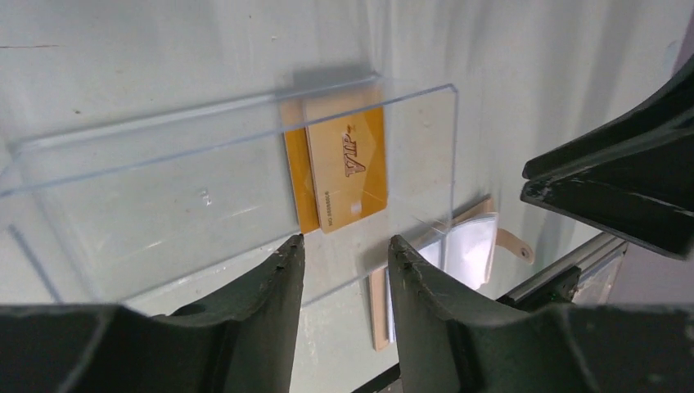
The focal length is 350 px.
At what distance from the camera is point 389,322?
0.326 metres

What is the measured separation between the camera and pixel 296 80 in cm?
20.0

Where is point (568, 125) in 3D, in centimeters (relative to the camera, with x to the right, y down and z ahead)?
(24.6, -8.0, 39.3)

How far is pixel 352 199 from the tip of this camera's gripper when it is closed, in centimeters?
8.9

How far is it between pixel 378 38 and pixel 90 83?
0.156m

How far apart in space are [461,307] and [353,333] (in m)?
0.251

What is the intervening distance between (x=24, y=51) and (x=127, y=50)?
0.034 metres

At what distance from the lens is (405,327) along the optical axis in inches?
3.76

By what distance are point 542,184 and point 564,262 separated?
1.268 ft

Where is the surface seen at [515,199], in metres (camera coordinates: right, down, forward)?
(0.180, 0.003, 0.382)

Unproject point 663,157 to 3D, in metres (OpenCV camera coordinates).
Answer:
(0.156, -0.020, 0.173)

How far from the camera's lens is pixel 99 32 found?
14.5 centimetres

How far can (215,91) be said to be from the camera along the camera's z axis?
0.178 m

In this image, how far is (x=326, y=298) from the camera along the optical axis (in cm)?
27.2

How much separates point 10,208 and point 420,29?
0.241 metres

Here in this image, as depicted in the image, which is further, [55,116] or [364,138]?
[364,138]

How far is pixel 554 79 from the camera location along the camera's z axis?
347 millimetres

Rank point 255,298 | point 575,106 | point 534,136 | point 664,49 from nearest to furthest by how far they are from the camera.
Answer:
point 255,298, point 534,136, point 575,106, point 664,49

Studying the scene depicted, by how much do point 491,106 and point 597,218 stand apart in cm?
14.4

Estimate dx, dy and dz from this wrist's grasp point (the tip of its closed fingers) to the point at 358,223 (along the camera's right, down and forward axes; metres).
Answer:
(0.008, 0.000, 0.115)

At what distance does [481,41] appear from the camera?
0.272 m

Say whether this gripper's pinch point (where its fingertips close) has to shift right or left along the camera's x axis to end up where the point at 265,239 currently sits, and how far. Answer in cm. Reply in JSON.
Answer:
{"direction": "left", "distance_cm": 5.2}

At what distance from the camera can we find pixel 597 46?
371mm

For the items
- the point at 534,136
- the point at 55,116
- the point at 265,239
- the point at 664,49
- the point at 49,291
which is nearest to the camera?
the point at 55,116

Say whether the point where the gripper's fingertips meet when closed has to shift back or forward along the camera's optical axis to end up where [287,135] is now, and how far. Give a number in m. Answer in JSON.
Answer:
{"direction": "forward", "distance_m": 0.056}

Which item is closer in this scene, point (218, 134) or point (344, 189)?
point (218, 134)

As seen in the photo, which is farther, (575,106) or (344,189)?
(575,106)
